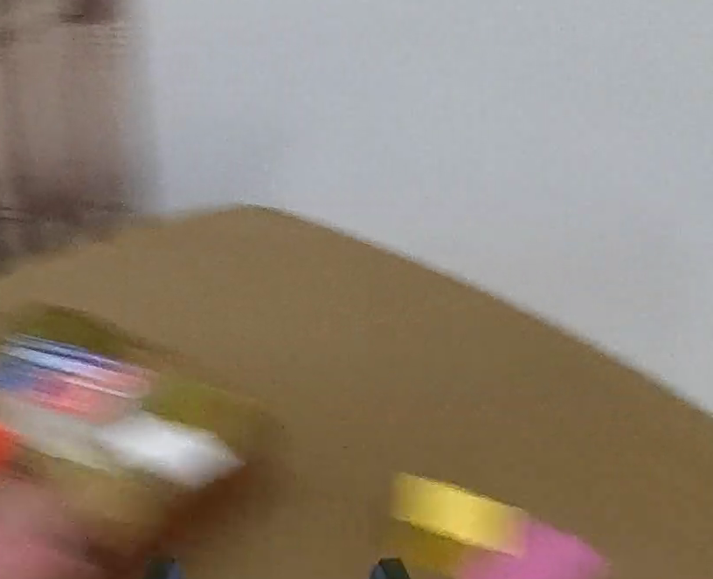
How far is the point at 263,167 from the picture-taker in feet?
2.382

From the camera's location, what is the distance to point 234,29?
675 millimetres

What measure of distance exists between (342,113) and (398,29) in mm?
127

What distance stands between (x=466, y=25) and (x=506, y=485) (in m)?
0.455

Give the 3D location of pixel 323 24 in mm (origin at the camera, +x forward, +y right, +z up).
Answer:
(598, -27, 324)

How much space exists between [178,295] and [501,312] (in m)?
0.247

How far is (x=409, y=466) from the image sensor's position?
242 millimetres

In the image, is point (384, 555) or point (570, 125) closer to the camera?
point (384, 555)

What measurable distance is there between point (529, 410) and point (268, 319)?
17.8 cm

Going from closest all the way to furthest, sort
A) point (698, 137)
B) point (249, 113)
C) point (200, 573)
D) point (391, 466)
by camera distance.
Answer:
point (200, 573)
point (391, 466)
point (698, 137)
point (249, 113)

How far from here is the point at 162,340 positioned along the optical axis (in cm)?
32.2

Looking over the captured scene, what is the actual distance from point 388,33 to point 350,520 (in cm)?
52.0

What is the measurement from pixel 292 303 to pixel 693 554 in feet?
0.993

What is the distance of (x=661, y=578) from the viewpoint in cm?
19.2

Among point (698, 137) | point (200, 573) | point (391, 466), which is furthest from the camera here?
point (698, 137)

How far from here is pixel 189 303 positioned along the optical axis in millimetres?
373

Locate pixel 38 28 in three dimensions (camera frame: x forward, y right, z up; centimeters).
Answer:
(69.1, -47.3, 45.7)

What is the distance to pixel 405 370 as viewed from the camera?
0.322 m

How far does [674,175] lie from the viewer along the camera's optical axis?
42.6 centimetres

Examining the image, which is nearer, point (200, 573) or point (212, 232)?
point (200, 573)

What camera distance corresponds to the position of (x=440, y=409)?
0.289 m

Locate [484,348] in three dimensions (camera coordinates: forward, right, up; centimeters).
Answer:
(36.2, 8.8, -3.7)

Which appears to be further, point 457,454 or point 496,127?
point 496,127
